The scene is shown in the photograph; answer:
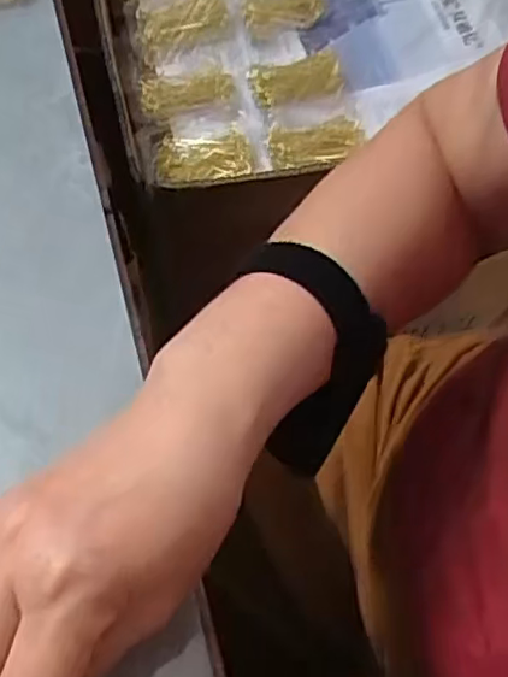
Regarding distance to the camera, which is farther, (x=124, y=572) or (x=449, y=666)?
(x=449, y=666)

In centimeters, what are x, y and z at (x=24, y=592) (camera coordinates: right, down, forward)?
(-6.6, 7.3, 21.3)

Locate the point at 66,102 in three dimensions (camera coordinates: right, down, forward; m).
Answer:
(-0.108, -0.136, 0.420)

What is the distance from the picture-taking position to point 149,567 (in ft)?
0.738

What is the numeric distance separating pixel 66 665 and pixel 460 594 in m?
0.217

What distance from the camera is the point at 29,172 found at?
0.392 m

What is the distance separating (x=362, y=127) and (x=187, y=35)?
0.174m

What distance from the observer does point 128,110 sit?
55.9 centimetres

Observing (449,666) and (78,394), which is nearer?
(78,394)

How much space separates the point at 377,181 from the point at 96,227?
14.4 centimetres

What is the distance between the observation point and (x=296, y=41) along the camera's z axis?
1.988 ft

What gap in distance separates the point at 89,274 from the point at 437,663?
0.853 feet

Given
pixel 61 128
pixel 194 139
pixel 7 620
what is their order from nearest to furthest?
1. pixel 7 620
2. pixel 61 128
3. pixel 194 139

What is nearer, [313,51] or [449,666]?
[449,666]

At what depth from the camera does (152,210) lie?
0.506m

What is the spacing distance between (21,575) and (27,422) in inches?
4.47

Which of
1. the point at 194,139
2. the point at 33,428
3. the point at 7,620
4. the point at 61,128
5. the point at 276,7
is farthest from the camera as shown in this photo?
the point at 276,7

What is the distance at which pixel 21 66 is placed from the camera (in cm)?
44.2

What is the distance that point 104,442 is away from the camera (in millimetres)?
255

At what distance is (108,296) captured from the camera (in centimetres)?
35.7

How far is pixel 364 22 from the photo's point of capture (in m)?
0.605

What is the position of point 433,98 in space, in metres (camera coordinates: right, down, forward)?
(0.088, -0.118, 0.355)

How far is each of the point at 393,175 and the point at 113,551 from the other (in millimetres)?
213
